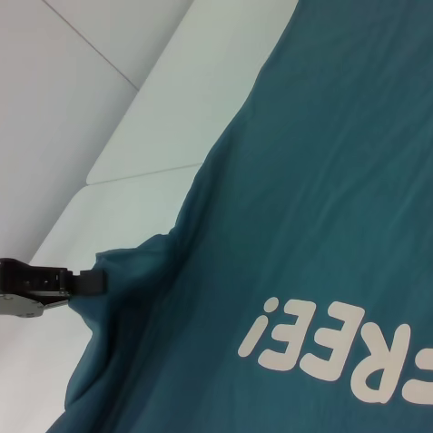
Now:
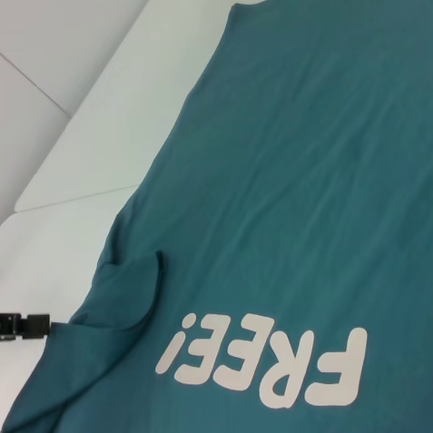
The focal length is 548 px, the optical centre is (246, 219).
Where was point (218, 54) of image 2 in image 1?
[292, 24]
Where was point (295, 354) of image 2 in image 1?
[389, 348]
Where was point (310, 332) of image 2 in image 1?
[406, 326]
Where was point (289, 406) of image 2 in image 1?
[384, 401]
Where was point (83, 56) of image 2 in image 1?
[149, 27]
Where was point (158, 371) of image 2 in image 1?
[240, 354]
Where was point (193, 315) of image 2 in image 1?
[276, 299]
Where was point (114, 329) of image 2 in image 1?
[193, 308]
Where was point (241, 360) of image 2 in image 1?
[330, 350]
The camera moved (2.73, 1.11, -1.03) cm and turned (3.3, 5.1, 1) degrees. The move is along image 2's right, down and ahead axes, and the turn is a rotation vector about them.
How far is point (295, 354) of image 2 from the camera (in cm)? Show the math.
In image 1: (389, 348)
Lens distortion: small
Without the rotation = (389, 348) rotated by (-3.3, -5.1, -1) degrees = (342, 377)
Disparity in x = 342 - 295 = 47 px
Pixels from centre = 342 - 246 = 96 px
Depth = (focal length · move right - pixels from centre · move ahead) / disparity = (548 · 2.73 - 96 · (-1.03)) / 47 = (1496.04 - (-98.88)) / 47 = 1594.92 / 47 = 33.9 cm
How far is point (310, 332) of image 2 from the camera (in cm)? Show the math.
In image 1: (406, 326)
Lens distortion: small
Without the rotation = (406, 326) rotated by (-3.3, -5.1, -1) degrees = (358, 354)
Disparity in x = 358 - 310 = 48 px
Pixels from centre = 358 - 246 = 112 px
Depth = (focal length · move right - pixels from centre · move ahead) / disparity = (548 · 2.73 - 112 · (-1.03)) / 48 = (1496.04 - (-115.36)) / 48 = 1611.4 / 48 = 33.6 cm
